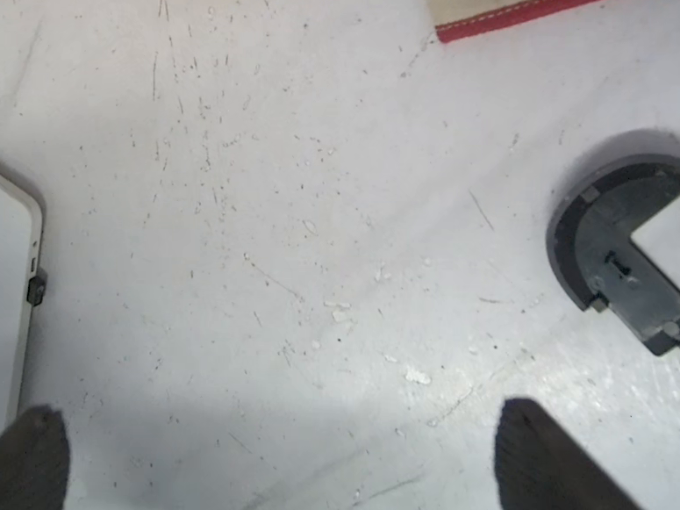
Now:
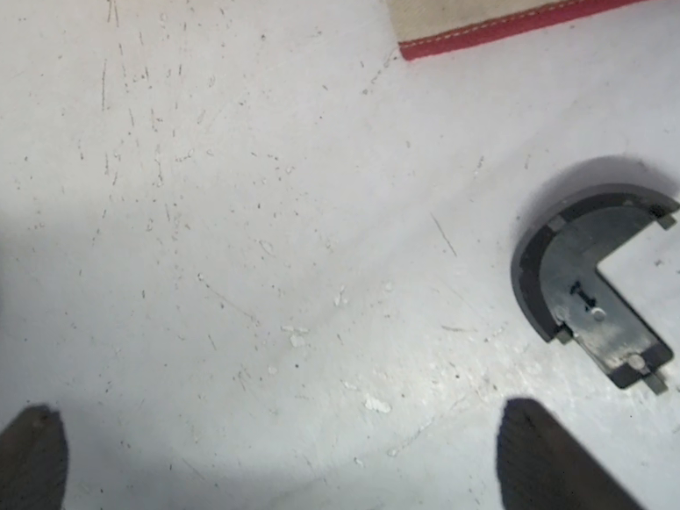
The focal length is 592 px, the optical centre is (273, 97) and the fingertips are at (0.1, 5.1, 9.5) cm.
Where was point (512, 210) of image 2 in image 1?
[546, 184]
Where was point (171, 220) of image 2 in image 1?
[218, 203]
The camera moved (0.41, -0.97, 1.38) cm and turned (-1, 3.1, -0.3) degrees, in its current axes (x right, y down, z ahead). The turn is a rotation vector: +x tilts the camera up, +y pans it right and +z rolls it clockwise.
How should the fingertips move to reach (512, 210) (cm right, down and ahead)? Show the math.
In image 1: (546, 184)
Lens distortion: small
Corrected for the turn = (546, 184) rotated by (1, -3.1, 0.3) degrees = (507, 173)
Parallax in y = 173 − 210 = -37 px
Pixels from centre = 173 − 97 = 76 px
Depth = (focal length × move down − pixels from centre × move ahead) / parallax = (592 × (-0.97) − 76 × 1.38) / (-37) = (-574.24 − 104.88) / (-37) = -679.12 / (-37) = 18.4 cm
Right of the camera ≈ 7.4 cm
Down from the camera ≈ 3.3 cm
From the fingertips = (right, down, depth) − fingertips = (7.4, 3.3, 18.4) − (0.1, 5.1, 9.5) = (7.3, -1.8, 8.9) cm
Is that point where the fingertips would close? no
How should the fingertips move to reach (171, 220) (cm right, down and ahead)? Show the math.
In image 1: (218, 203)
Lens distortion: small
Corrected for the turn = (218, 203) rotated by (1, -3.1, 0.3) degrees = (185, 193)
Parallax in y = 193 − 220 = -27 px
Pixels from centre = 193 − 97 = 96 px
Depth = (focal length × move down − pixels from centre × move ahead) / parallax = (592 × (-0.97) − 96 × 1.38) / (-27) = (-574.24 − 132.48) / (-27) = -706.72 / (-27) = 26.2 cm
Right of the camera ≈ -4.5 cm
Down from the camera ≈ 5.1 cm
From the fingertips = (right, down, depth) − fingertips = (-4.5, 5.1, 26.2) − (0.1, 5.1, 9.5) = (-4.6, 0.0, 16.7) cm
Is that point where the fingertips would close? no
